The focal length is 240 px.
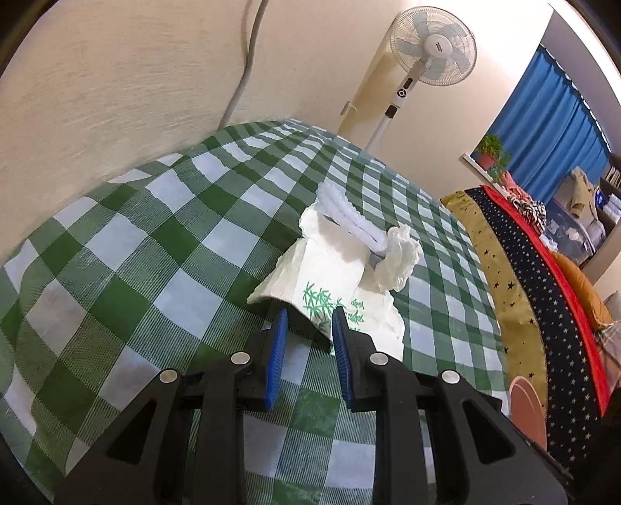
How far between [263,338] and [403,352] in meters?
0.128

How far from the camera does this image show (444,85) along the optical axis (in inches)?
32.15

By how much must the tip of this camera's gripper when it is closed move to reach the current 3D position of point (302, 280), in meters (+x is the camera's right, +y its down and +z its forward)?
(-0.004, -0.020, 0.001)

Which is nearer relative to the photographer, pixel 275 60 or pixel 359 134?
pixel 275 60

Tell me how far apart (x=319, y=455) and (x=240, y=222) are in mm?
166

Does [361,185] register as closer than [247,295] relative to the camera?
No

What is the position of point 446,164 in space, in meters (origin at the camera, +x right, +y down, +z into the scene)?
(0.871, -0.570, 1.277)

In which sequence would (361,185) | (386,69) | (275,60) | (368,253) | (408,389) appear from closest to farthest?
(408,389)
(368,253)
(275,60)
(361,185)
(386,69)

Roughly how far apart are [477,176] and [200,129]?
1652 mm

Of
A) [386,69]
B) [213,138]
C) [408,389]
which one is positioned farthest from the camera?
[386,69]

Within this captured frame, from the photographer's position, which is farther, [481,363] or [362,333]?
[481,363]

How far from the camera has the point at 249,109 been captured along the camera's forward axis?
0.302 m

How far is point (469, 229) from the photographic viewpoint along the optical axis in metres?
0.796

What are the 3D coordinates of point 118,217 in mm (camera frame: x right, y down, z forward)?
(-116, -22, 109)

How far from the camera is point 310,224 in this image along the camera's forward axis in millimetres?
161

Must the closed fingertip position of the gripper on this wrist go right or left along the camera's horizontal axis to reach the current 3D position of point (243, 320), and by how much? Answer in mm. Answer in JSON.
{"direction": "left", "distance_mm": 39}

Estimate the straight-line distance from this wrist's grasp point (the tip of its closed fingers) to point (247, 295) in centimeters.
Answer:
4.2

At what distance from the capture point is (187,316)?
114 millimetres

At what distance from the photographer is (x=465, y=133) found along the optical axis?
1.104 m

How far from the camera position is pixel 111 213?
0.109m

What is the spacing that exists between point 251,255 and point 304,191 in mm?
121

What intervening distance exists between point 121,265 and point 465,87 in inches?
64.52

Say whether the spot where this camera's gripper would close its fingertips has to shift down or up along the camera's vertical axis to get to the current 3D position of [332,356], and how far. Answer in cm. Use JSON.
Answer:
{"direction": "down", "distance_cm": 3.0}

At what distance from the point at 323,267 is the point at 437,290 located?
172mm

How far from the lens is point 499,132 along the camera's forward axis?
55.00 inches

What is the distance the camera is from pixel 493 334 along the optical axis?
0.231 meters

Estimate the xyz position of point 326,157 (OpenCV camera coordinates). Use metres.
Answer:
(0.027, -0.160, 0.373)
